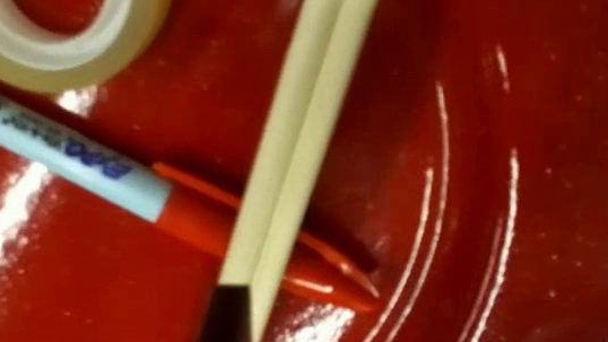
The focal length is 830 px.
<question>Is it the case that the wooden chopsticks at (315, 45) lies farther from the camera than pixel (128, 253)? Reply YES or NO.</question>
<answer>NO</answer>
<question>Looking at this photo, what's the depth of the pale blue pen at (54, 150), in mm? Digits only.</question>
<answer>176</answer>
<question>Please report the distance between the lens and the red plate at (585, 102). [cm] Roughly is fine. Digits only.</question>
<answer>16</answer>
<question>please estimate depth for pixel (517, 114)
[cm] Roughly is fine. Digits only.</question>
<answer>16</answer>
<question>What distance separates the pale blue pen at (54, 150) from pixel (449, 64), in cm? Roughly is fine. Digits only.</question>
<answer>8</answer>
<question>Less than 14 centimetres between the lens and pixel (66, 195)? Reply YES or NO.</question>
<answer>NO</answer>
